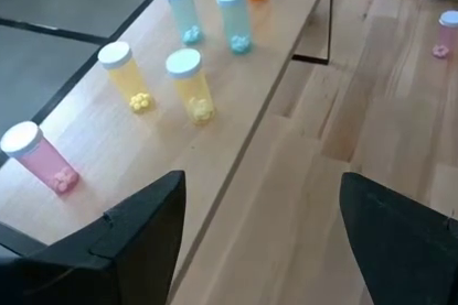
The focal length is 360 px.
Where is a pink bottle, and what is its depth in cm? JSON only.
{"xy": [25, 145], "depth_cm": 23.8}
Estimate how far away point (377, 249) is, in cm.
8.5
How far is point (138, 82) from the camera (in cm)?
31.1
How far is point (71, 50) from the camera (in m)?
2.135
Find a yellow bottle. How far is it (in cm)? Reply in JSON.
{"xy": [184, 71], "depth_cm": 25.6}
